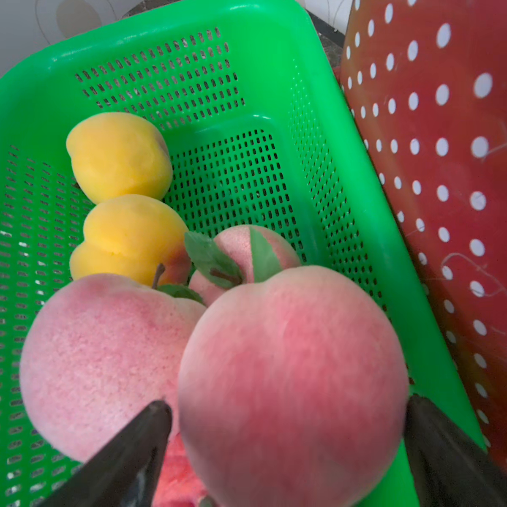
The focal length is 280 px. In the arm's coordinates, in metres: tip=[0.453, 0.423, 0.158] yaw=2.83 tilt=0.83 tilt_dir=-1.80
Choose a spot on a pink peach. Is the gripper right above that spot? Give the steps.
Pink peach: at (289, 351)
Where the gripper would land: (290, 413)
Error right in the picture ≈ 0.001 m
Error up in the picture ≈ 0.017 m
Picture right, in the arm's axes = (cos(yaw), sin(yaw)) = (cos(2.83), sin(2.83)) = (-0.952, 0.307)
Picture up, in the arm's axes = (-sin(yaw), cos(yaw)) = (-0.307, -0.952)
Move = error right · picture right + error up · picture up = 0.001 · (-0.952, 0.307) + 0.017 · (-0.307, -0.952) = (-0.006, -0.016) m
Goal = tip + move = (0.453, 0.423) + (-0.006, -0.016) = (0.447, 0.407) m
Length of the move = √((-0.006)² + (-0.016)²) = 0.017 m
Lined up (within 0.02 m)? 0.017 < 0.02, so yes
